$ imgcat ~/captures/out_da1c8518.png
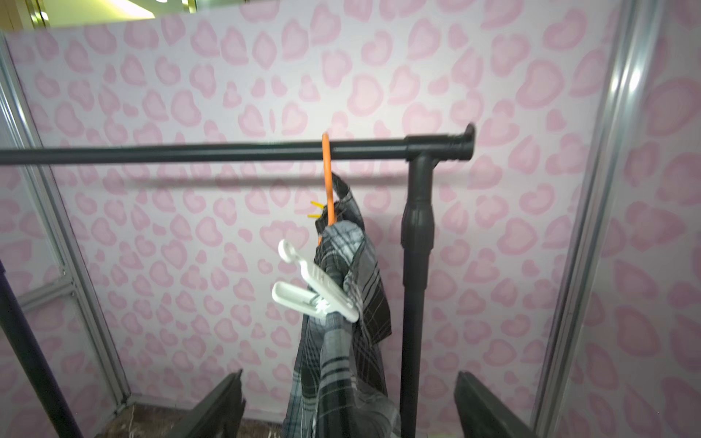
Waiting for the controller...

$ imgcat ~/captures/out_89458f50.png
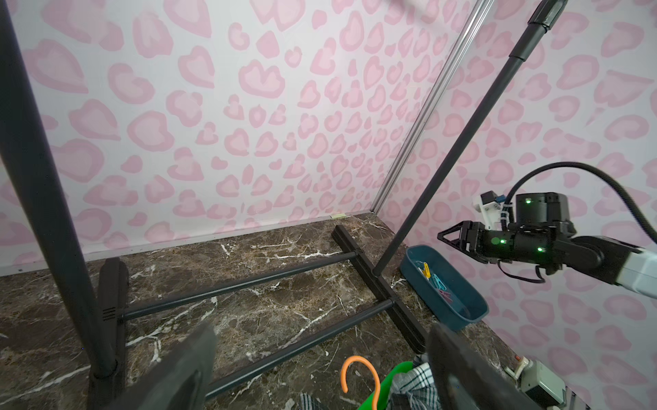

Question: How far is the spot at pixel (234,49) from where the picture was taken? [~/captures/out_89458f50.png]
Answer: 42.2 cm

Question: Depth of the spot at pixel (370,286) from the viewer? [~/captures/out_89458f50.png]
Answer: 63.6 cm

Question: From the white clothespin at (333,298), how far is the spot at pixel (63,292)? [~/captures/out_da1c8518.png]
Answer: 89.0 cm

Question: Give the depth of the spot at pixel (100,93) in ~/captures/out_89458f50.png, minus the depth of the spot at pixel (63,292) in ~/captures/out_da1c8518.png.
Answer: -28.3 cm

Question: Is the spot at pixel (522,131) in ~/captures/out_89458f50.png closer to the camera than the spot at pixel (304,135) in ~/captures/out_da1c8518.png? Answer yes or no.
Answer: no

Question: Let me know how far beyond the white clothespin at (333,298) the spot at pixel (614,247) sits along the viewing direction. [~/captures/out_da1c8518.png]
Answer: 26.3 cm

